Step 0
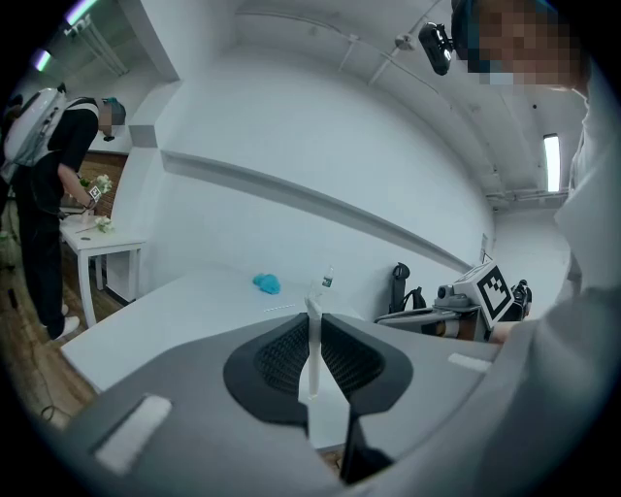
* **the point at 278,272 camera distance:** 1.22 m.
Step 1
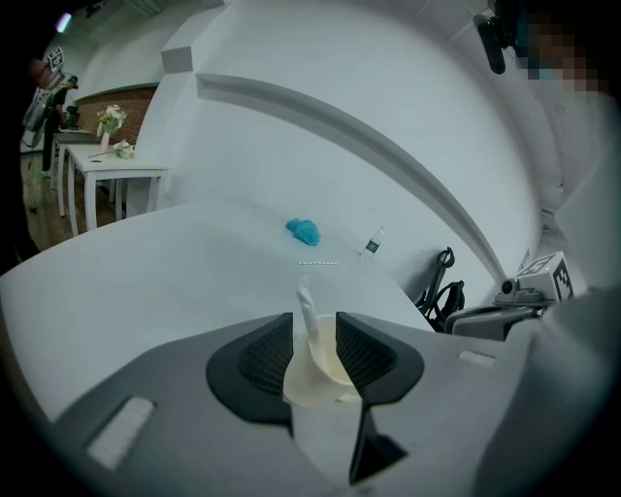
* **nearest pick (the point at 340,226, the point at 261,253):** The point at 261,253.
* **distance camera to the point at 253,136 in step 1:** 0.83 m.
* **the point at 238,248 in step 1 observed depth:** 0.36 m.
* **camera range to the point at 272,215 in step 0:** 1.16 m.
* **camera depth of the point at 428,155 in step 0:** 1.29 m.
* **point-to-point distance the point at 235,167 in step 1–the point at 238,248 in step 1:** 0.86 m.
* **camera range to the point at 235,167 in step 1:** 0.90 m.
